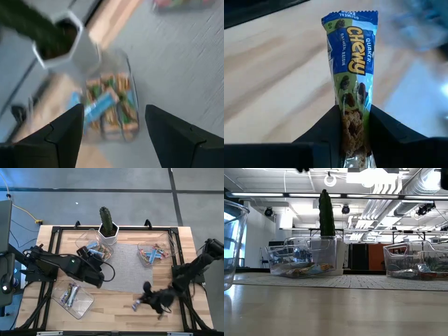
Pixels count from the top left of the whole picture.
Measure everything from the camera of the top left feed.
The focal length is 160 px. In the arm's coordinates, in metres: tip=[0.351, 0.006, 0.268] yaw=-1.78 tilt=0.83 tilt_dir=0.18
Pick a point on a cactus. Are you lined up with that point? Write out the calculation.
Cactus: pixel (18, 20)
Where the gripper would land if it went straight down: (156, 139)
Gap right in the picture ≈ -0.176 m
Gap up in the picture ≈ 0.179 m
Picture right, in the arm's axes = (cos(yaw), sin(yaw)) = (cos(-1.78), sin(-1.78)) = (-0.208, -0.978)
Picture up, in the arm's axes = (-sin(yaw), cos(yaw)) = (0.978, -0.208)
Move = gap right · picture right + gap up · picture up = -0.176 · (-0.208, -0.978) + 0.179 · (0.978, -0.208) = (0.212, 0.135) m
New position = tip + move = (0.351, 0.006) + (0.212, 0.135) = (0.563, 0.141) m
Distance to move = √(0.212² + 0.135²) = 0.251 m
Lined up (within 0.02 m)? 0.251 ≥ 0.02, so no
